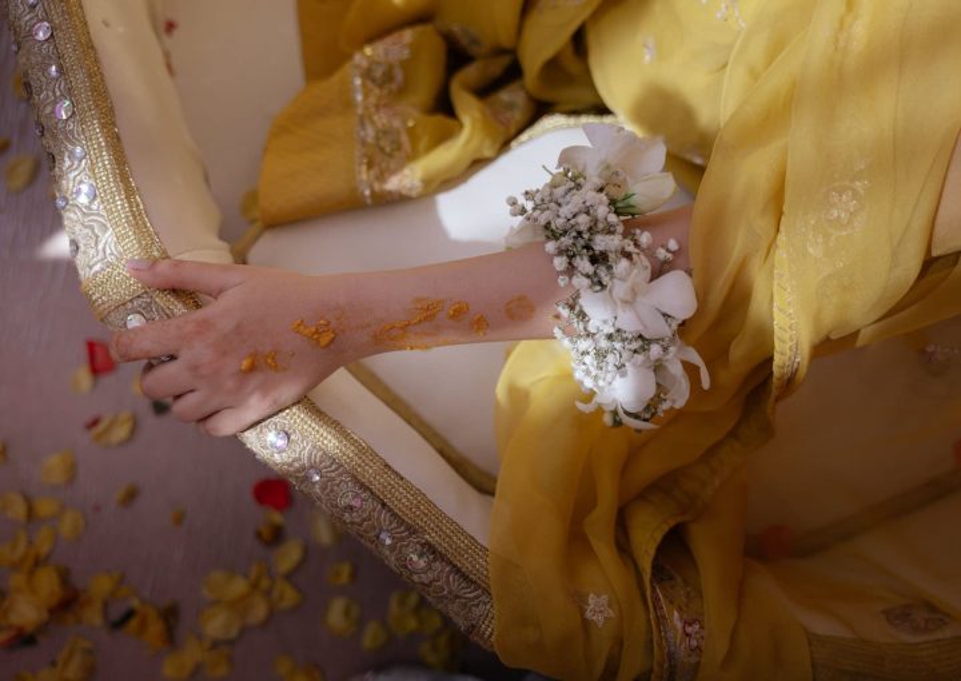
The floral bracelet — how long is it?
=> 0.185 meters
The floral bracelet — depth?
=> 0.711 meters
